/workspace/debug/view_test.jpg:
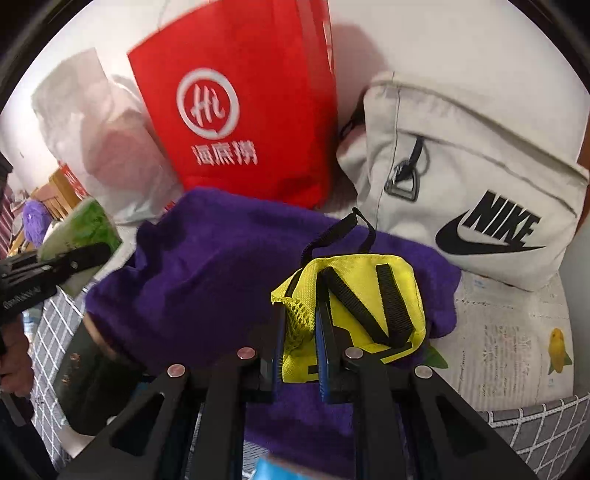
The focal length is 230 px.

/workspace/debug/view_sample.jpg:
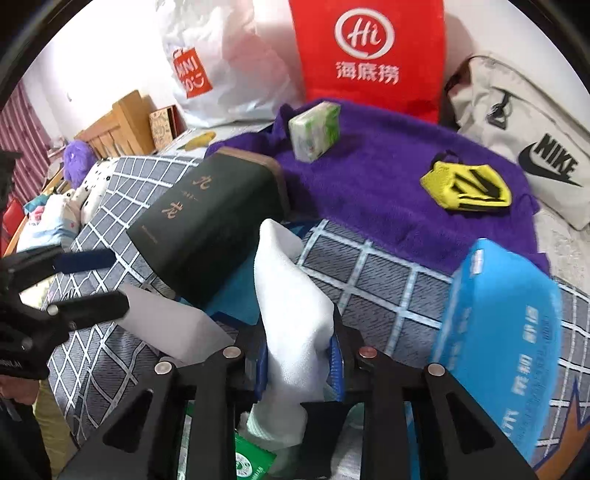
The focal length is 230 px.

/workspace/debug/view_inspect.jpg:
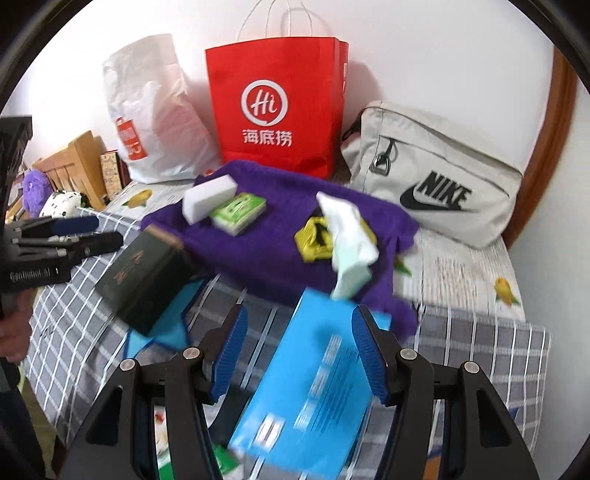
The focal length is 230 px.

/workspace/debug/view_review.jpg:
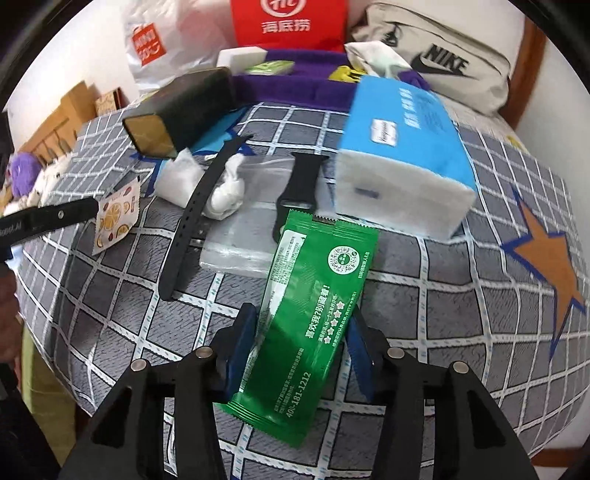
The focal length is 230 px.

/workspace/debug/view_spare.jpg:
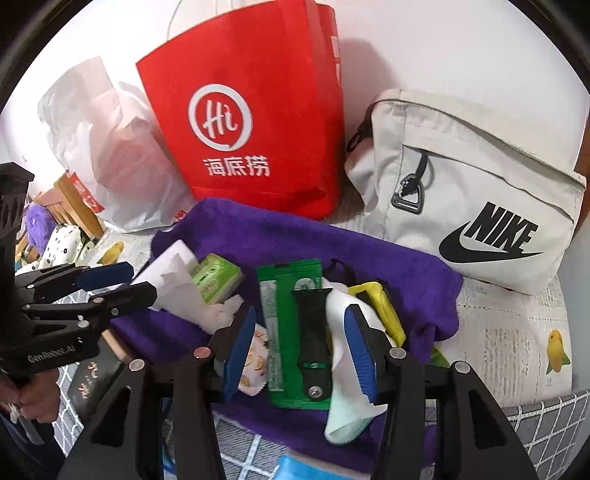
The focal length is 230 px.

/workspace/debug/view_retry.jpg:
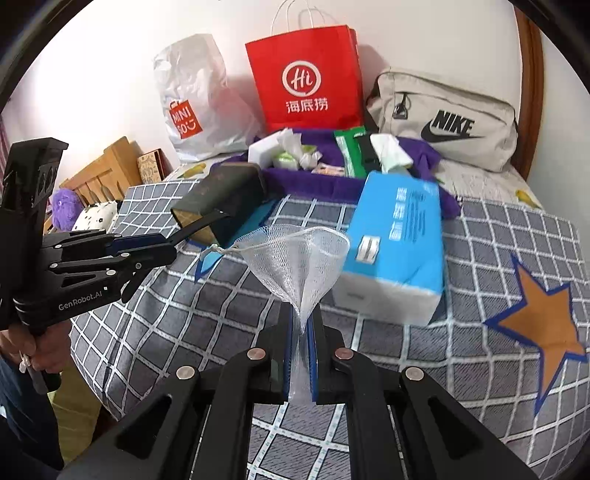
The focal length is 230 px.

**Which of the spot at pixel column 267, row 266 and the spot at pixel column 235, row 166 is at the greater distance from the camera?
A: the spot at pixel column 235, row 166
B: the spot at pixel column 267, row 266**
A

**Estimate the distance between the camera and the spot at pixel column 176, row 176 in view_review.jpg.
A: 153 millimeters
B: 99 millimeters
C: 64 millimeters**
A

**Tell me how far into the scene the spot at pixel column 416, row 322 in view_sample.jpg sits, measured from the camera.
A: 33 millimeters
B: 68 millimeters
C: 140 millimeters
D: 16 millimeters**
C

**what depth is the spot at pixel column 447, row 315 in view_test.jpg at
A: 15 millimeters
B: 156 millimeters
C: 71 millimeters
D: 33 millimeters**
B

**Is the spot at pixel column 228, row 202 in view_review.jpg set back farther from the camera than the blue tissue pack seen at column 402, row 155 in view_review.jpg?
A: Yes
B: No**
A

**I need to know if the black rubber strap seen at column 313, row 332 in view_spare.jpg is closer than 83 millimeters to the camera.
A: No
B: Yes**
A

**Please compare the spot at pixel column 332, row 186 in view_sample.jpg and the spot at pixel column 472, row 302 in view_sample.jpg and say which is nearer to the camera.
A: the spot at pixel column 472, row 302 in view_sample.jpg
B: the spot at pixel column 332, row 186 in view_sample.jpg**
A

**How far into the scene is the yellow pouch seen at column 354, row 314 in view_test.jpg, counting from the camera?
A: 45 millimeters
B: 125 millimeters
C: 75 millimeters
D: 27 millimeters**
B

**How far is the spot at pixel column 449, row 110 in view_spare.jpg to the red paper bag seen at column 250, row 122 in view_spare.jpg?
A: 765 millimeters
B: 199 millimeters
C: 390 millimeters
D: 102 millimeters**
B

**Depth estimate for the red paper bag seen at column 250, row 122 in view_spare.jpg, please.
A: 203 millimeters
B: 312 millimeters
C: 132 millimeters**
A

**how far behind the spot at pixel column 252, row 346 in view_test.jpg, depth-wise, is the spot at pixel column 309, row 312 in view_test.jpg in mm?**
27 millimeters

